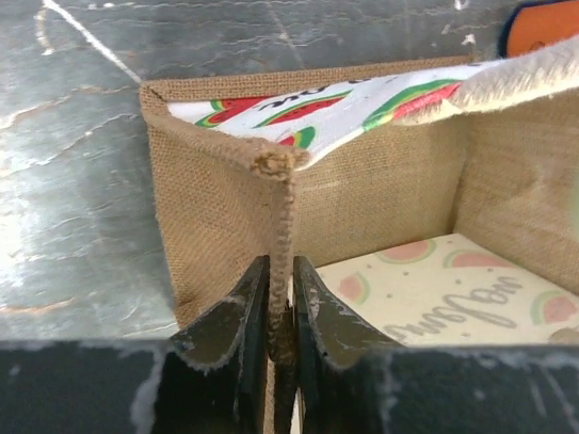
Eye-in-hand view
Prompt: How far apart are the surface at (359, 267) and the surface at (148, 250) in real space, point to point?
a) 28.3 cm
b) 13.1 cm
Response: b)

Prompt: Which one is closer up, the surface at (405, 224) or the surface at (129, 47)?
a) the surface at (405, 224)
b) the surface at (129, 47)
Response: b)

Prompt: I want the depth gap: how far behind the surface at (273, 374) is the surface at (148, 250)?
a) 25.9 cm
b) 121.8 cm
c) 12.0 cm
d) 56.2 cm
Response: c)

